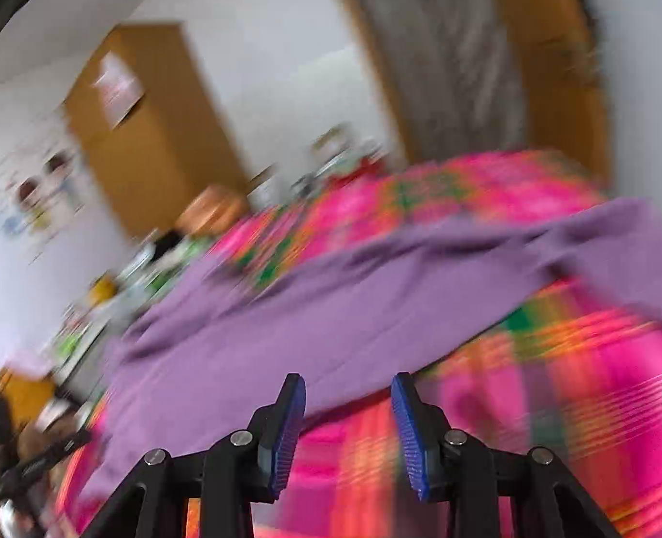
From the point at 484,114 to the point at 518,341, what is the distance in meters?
1.847

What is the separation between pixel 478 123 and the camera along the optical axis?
1.524 meters

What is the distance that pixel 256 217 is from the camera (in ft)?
2.335

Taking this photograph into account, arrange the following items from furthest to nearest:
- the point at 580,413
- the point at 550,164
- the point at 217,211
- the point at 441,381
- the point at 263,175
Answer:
the point at 263,175 > the point at 217,211 > the point at 550,164 > the point at 441,381 > the point at 580,413

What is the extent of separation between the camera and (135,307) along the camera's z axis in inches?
41.28

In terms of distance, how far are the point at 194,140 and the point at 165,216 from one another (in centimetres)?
45.6

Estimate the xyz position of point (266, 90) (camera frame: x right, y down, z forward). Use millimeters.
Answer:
(-397, -1075, 1517)

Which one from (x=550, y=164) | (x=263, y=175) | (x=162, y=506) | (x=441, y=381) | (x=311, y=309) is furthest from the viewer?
(x=263, y=175)

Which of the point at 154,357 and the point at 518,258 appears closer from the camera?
the point at 518,258

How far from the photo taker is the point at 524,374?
0.147 meters

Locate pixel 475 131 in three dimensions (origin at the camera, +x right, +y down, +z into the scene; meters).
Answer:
(0.883, -0.896, 1.558)

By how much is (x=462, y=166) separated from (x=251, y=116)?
1.561 meters

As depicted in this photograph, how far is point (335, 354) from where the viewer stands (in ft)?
0.735

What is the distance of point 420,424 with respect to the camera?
0.252 ft

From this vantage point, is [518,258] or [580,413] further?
[518,258]

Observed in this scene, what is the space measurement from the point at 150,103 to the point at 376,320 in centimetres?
158.4

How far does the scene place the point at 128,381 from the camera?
30.6 centimetres

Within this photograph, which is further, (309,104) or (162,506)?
(309,104)

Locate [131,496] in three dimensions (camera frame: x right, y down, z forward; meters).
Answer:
(-0.053, 0.055, 0.045)

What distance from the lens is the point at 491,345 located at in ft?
0.584

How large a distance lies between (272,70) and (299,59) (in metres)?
0.180

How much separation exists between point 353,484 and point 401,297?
0.502 ft

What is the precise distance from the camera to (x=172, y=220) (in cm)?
150.1
